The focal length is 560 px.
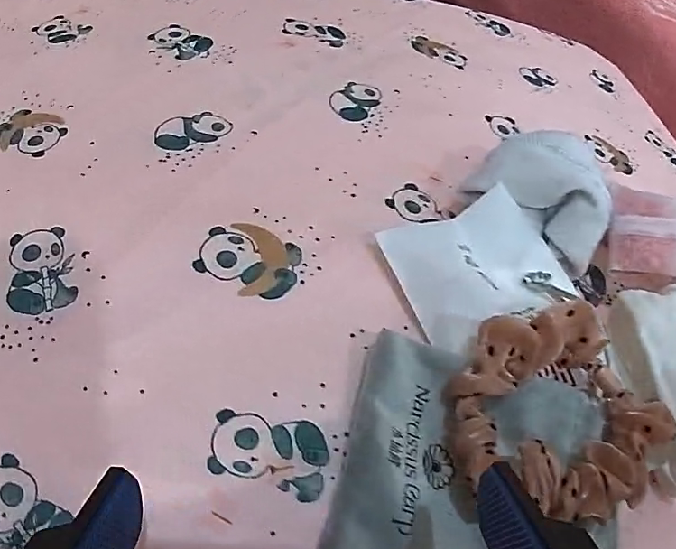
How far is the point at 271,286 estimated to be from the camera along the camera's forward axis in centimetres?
18.1

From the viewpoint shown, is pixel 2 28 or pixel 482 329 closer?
pixel 482 329

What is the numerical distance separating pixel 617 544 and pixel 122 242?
197mm

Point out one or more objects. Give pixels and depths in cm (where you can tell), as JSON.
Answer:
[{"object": "pink clear packet", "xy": [660, 236]}, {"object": "grey drawstring pouch", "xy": [389, 466], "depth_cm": 14.7}, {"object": "pink panda-print tabletop", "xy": [27, 167], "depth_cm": 18.9}, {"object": "brown dotted scrunchie", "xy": [555, 414], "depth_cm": 15.9}, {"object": "white paper card", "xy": [467, 267], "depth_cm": 19.3}, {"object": "pale blue crumpled cloth", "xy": [552, 180], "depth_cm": 19.6}]

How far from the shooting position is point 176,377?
0.155 metres

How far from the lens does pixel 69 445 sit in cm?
13.5

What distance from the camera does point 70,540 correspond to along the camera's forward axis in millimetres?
79

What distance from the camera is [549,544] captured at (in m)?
0.080

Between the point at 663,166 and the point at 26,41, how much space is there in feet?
1.243

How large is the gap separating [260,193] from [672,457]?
178 millimetres

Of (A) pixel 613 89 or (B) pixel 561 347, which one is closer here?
(B) pixel 561 347

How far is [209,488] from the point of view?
13.9cm

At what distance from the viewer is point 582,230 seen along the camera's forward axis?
193 mm

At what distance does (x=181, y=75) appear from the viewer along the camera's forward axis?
0.238 m

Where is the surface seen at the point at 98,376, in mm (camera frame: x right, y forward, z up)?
(-69, 149, -29)

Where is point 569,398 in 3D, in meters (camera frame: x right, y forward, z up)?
(0.073, 0.161, -0.038)

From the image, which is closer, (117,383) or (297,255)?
(117,383)

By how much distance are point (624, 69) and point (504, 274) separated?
1.259 ft
